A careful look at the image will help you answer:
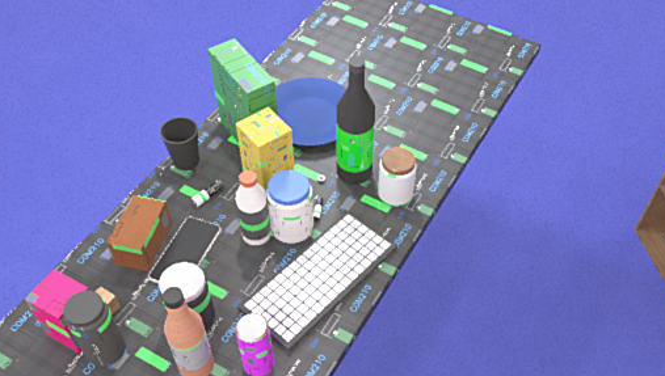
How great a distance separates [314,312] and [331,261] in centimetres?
11.5

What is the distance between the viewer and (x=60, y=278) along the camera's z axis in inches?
48.76

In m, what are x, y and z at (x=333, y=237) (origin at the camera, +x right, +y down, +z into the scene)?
(0.003, 0.098, 1.422)

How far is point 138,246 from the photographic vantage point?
4.402ft

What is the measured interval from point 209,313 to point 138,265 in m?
0.192

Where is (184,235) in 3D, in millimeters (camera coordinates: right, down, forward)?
(-289, 92, 1436)

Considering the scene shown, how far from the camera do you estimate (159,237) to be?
1.413m

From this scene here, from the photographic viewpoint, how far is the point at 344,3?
76.05 inches

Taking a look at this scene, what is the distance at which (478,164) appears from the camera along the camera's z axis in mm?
2665

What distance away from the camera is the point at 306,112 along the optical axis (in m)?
1.663

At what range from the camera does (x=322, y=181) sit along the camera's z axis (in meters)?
1.530

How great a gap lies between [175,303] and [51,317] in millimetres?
261

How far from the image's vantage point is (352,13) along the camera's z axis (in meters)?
1.903

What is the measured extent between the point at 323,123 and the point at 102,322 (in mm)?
680

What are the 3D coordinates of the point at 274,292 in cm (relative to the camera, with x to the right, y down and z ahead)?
(-10.6, 19.4, 134.2)

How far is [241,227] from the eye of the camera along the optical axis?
140.5 cm
